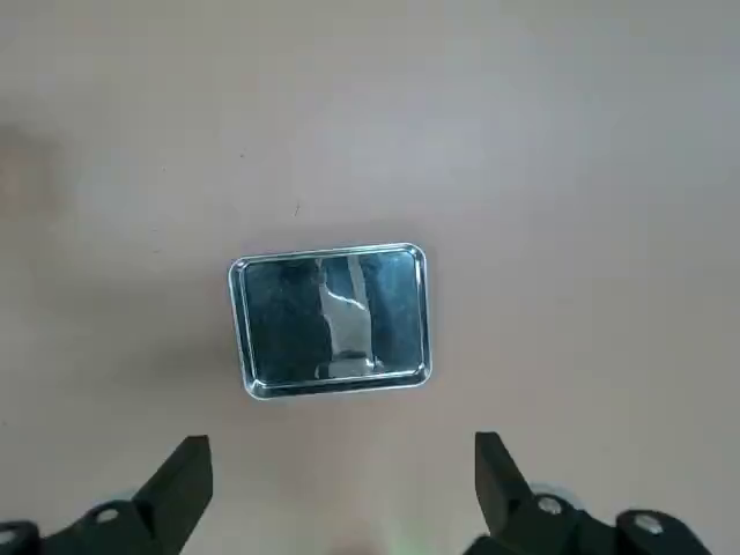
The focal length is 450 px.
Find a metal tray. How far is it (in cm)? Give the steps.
Position in the image: (332, 320)
Opposite edges: (236, 328), (426, 313)
Apparent span = √((426 - 236)² + (328 - 313)²) = 191 px
Physical span ≈ 26.5 cm
Depth = focal length · physical span / apparent span = 450 · 26.5 / 191 = 62.4 cm
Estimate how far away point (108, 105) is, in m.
0.568
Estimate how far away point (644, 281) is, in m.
0.631
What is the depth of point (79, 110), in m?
0.568
